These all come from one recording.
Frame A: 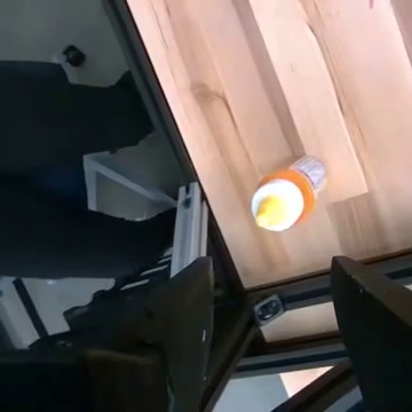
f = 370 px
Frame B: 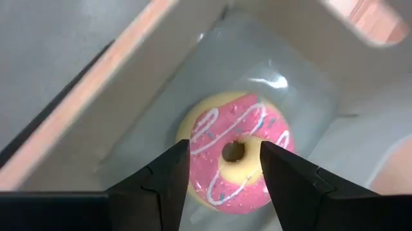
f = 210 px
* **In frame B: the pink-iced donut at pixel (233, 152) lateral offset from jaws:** right by 0.7 centimetres
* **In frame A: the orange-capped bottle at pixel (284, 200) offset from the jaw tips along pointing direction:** 9.3 centimetres
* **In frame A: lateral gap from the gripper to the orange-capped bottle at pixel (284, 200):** right by 1.1 centimetres
